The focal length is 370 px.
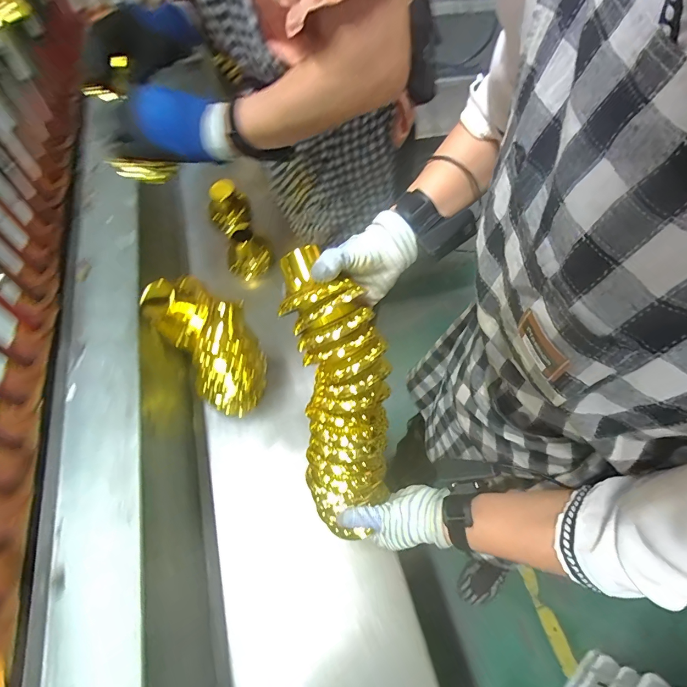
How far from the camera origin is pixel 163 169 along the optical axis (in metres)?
0.555

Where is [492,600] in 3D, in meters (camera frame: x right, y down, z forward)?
(0.422, 0.729, 1.036)

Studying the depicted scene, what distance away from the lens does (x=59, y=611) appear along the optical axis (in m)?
0.353

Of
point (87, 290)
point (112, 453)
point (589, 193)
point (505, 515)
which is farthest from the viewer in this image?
point (87, 290)

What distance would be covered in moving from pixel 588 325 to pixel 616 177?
73 millimetres

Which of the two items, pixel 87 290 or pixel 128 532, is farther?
pixel 87 290

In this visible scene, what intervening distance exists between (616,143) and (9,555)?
0.579 metres

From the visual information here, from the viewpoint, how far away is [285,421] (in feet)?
2.140

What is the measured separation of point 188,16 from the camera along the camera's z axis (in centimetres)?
56.6

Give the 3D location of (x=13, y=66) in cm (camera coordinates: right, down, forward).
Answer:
(-52.0, -43.7, 57.5)

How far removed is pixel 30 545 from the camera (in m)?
0.374

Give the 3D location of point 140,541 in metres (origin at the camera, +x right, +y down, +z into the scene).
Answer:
(-0.216, 0.211, 0.389)

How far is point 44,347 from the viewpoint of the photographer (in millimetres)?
461

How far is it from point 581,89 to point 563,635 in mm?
1354

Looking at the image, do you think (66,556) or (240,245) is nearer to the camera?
(66,556)

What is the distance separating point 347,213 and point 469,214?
0.283 m

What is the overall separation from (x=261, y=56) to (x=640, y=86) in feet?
1.500

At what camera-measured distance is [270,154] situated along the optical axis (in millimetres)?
498

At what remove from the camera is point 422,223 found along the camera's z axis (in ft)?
1.395

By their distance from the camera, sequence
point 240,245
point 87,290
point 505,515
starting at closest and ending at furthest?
point 505,515 → point 87,290 → point 240,245

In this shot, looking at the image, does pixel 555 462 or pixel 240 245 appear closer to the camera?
pixel 555 462

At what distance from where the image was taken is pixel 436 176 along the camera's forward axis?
42.9 centimetres

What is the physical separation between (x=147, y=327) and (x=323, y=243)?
1.138 ft
